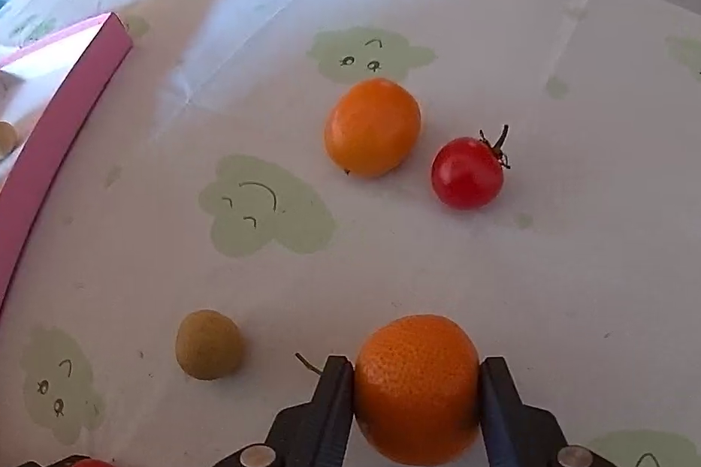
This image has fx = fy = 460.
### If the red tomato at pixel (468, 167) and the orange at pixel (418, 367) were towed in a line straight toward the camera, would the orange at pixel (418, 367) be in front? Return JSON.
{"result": "yes"}

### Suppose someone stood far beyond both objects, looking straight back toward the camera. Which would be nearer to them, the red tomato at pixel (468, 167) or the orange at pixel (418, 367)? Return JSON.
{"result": "the red tomato"}

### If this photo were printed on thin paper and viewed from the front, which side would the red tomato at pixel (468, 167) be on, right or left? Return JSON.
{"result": "right"}

